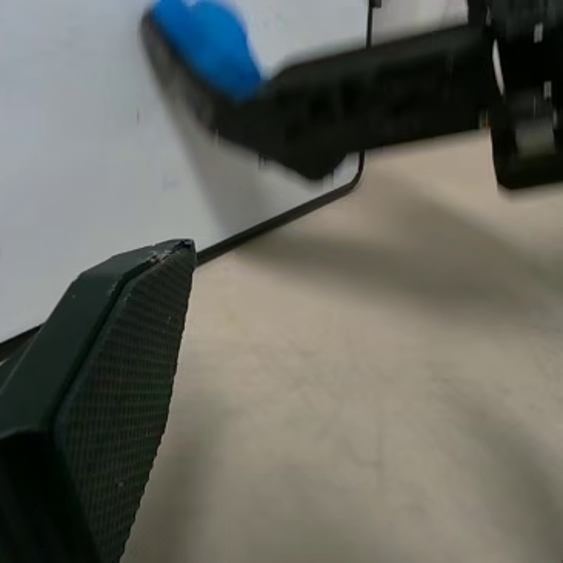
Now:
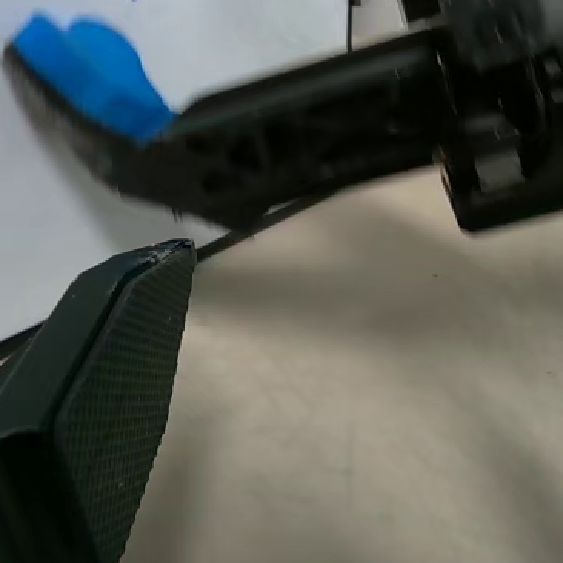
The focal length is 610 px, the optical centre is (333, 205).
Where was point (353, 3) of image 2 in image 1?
[373, 5]
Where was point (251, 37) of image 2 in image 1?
[277, 34]
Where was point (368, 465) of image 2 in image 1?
[393, 456]
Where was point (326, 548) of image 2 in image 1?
[353, 535]
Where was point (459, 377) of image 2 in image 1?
[481, 373]
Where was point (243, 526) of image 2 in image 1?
[272, 512]
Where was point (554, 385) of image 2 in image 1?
out of view
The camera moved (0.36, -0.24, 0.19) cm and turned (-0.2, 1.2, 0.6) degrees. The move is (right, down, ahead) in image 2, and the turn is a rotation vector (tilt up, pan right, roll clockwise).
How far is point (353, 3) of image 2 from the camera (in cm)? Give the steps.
In image 1: (373, 5)
Lens distortion: small
Without the rotation = (373, 5) rotated by (0.2, -1.2, -0.6) degrees = (358, 3)
Shift in x = 358 - 353 = 5 px, too small to triangulate
Depth by eye ~ 27.6 cm
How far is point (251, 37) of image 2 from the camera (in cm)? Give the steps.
In image 1: (277, 34)
Lens distortion: small
Without the rotation = (277, 34) rotated by (0.2, -1.2, -0.6) degrees = (262, 32)
Shift in x = 262 - 251 = 11 px
Pixels from centre = 262 - 333 = -71 px
Depth = (focal length * move right - pixels from centre * move ahead) / shift = (610 * 0.36 - (-71) * 0.19) / 11 = (219.6 - (-13.49)) / 11 = 233.09 / 11 = 21.2 cm
